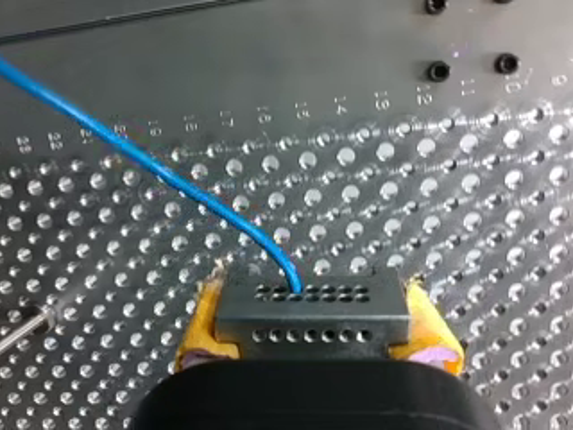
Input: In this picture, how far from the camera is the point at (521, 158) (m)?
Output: Depth: 0.258 meters.
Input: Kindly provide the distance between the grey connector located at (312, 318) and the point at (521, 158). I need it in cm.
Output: 19.0 centimeters
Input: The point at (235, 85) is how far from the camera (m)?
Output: Around 0.276 meters.
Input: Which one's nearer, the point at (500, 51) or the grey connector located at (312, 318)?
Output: Closer: the grey connector located at (312, 318)
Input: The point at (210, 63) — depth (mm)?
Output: It's roughly 275 millimeters from the lens.
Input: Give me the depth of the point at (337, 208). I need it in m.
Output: About 0.285 meters.
